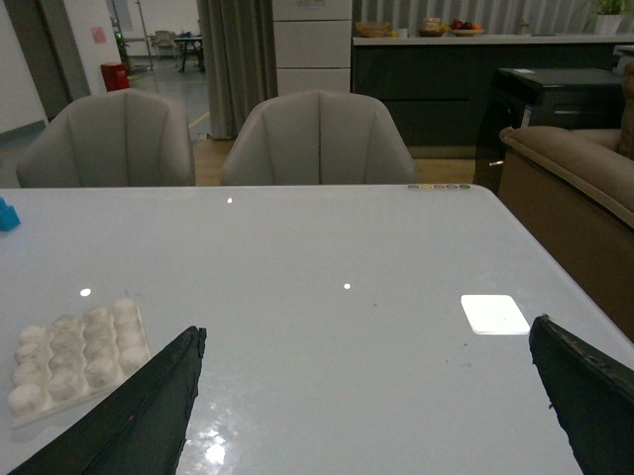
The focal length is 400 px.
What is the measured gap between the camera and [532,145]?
1.482 metres

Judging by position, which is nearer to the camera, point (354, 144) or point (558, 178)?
point (354, 144)

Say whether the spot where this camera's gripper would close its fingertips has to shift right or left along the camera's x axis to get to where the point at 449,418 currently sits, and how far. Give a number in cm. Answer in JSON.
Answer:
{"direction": "right", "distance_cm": 12.0}

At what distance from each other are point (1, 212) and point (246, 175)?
482 millimetres

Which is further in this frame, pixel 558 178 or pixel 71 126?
pixel 558 178

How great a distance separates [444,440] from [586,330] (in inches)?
10.27

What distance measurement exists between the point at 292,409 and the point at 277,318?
0.139m

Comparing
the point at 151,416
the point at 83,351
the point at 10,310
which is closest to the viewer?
the point at 151,416

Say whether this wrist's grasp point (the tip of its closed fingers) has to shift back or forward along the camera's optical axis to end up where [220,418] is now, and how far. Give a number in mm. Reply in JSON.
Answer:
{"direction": "forward", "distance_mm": 280}

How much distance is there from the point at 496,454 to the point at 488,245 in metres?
0.382

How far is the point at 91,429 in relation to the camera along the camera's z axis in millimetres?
66

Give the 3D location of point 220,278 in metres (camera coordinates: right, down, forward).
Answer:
(-0.145, 0.054, 0.588)

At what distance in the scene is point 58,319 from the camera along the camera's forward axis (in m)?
0.466

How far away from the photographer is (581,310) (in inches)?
20.25

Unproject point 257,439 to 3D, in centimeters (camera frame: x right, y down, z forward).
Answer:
(-5.6, 18.2, 36.1)

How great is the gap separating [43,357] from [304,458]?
11.54 inches

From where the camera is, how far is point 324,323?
1.638 ft

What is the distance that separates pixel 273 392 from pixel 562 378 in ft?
1.173

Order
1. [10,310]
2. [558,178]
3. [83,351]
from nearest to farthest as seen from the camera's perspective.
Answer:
[83,351] < [10,310] < [558,178]

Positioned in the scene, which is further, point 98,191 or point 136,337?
point 98,191

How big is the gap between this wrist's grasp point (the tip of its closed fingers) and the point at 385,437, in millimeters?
312

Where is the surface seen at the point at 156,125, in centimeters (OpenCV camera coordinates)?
(-41.8, -30.4, 101.6)

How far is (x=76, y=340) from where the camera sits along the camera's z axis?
43.3 cm

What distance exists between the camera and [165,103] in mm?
1033

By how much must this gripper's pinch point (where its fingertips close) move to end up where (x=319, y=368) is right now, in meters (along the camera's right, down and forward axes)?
(-0.006, 0.117, 0.334)

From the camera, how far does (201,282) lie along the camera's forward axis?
0.578m

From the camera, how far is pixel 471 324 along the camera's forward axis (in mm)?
494
